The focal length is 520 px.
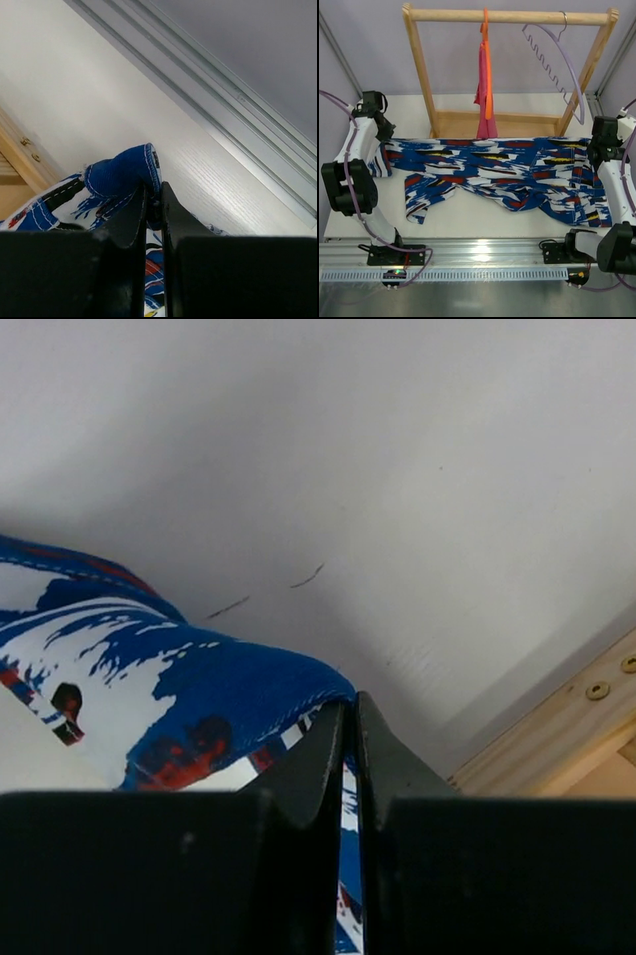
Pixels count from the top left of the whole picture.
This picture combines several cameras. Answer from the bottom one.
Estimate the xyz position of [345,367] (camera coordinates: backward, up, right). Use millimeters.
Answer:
(-228, 119, 12)

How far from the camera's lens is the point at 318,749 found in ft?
0.336

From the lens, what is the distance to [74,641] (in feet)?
0.666

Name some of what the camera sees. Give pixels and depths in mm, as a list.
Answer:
- trousers (134,704): 178 mm

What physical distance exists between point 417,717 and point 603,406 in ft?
0.604

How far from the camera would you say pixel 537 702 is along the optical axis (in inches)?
11.36

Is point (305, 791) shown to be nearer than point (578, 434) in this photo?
Yes

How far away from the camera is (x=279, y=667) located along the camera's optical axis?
162 millimetres

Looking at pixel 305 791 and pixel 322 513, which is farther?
pixel 322 513

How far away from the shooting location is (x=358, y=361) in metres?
0.228

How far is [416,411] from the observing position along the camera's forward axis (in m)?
0.236

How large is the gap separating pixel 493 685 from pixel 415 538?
9.6cm

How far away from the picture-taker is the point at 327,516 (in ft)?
0.812

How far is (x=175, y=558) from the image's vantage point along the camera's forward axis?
0.247 m

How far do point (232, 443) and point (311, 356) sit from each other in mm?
51

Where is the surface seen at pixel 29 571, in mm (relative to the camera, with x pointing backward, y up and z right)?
(-223, 27, -118)

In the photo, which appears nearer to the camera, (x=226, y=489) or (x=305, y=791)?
(x=305, y=791)

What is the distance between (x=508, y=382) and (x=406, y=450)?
0.189 feet
